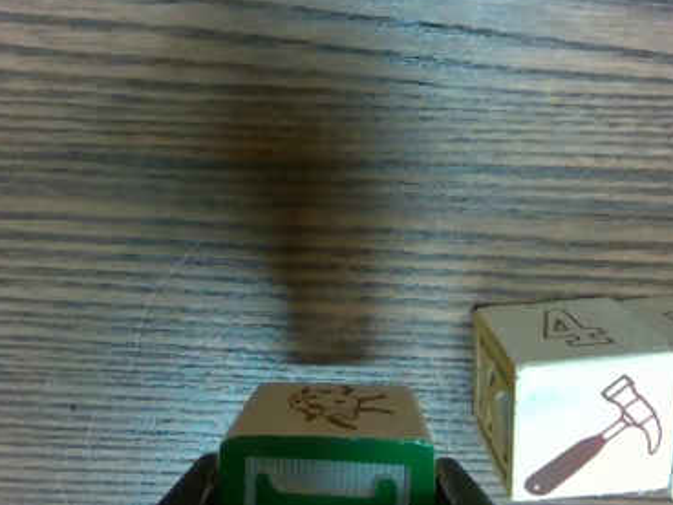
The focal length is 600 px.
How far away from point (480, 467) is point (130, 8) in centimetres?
12.7

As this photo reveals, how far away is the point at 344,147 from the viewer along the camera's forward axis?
12.1cm

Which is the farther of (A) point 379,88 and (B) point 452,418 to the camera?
(B) point 452,418

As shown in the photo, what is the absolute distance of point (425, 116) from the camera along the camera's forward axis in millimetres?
120

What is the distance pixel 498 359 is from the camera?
4.52 inches

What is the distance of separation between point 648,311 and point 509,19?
0.221 feet

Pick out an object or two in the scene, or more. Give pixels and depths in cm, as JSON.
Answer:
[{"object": "cream hammer-picture cube", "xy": [578, 427], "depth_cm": 10.6}]

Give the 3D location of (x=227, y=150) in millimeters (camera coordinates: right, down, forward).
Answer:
(-22, -21, 121)

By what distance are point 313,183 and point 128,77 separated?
0.137 feet

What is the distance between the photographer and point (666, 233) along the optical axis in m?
0.13

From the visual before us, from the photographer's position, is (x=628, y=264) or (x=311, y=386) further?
(x=628, y=264)

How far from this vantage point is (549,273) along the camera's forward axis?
13.0cm

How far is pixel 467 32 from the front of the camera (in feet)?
0.38

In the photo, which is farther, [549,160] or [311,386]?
[549,160]

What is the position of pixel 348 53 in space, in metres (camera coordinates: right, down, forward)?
(0.002, -0.039, 0.117)

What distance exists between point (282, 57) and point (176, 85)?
0.071 feet

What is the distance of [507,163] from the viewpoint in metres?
0.12

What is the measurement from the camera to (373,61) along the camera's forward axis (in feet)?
0.39
